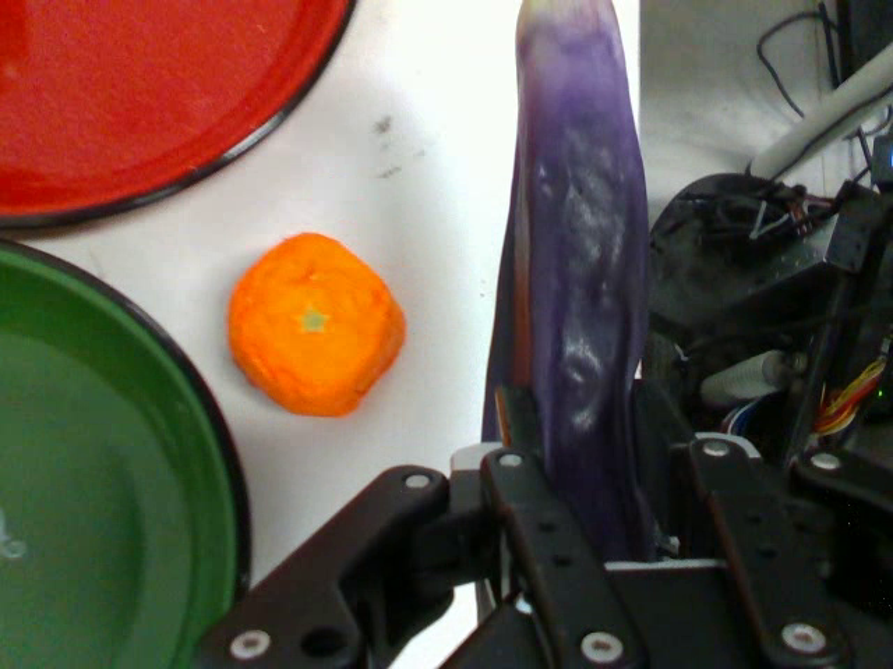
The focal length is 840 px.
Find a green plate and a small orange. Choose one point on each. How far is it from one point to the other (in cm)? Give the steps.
Green plate: at (84, 489), depth ~ 29.2 cm
Small orange: at (314, 343), depth ~ 27.0 cm
Difference across the image ~ 9.6 cm
Depth difference = 29.2 - 27.0 = 2.2 cm
Straight-line distance = sqrt(difference across the image**2 + depth difference**2) = sqrt(9.6**2 + 2.2**2) = 9.8 cm
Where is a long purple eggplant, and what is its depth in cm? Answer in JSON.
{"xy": [581, 279], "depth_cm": 18.2}
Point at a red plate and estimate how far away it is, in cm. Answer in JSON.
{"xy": [126, 99], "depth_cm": 31.5}
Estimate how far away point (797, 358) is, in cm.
62.9
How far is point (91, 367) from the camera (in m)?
0.292
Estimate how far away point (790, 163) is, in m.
0.875
